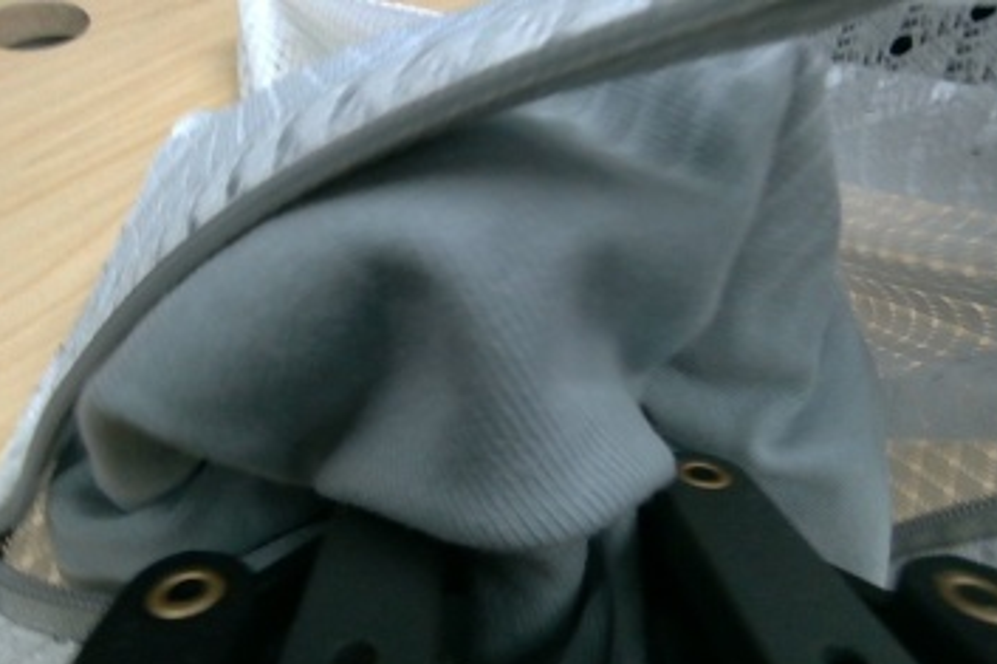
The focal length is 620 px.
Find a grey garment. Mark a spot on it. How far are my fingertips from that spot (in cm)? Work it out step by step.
Where the fingertips would meet: pixel (510, 380), depth ≈ 11.4 cm
Grey garment: pixel (563, 275), depth ≈ 6.7 cm
Forward = object depth - fingertip depth = 6.7 - 11.4 = -4.7 cm
Right of the fingertips ≈ 0.2 cm
Down from the fingertips ≈ -1.4 cm
Distance = √(forward² + right² + down²) = √((-4.7)² + 0.2² + (-1.4)²) = 4.9 cm
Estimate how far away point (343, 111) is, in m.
0.073
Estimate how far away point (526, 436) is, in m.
0.064
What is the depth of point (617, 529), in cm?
7.7
